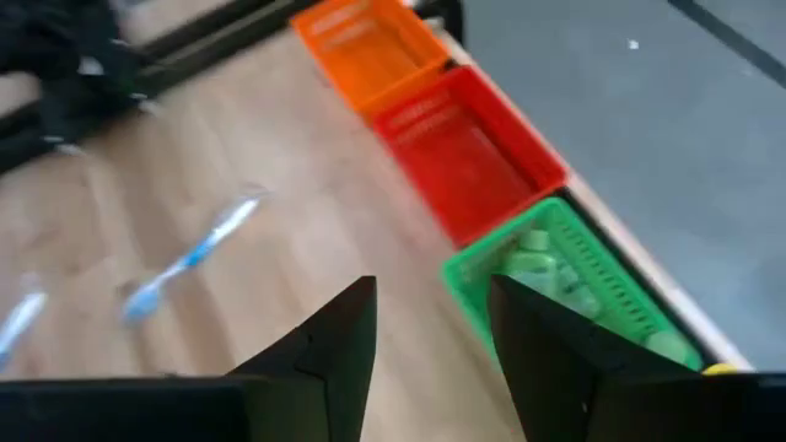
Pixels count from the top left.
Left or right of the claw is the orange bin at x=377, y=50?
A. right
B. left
B
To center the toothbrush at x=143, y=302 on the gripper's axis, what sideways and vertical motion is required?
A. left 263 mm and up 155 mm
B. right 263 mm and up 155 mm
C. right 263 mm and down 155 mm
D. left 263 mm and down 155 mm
D
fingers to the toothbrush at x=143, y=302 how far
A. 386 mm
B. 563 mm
A
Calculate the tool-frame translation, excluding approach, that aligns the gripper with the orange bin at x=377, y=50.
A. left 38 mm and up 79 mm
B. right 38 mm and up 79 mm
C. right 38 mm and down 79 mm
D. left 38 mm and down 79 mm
A
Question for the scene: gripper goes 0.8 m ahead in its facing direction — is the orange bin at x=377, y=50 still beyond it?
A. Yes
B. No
B
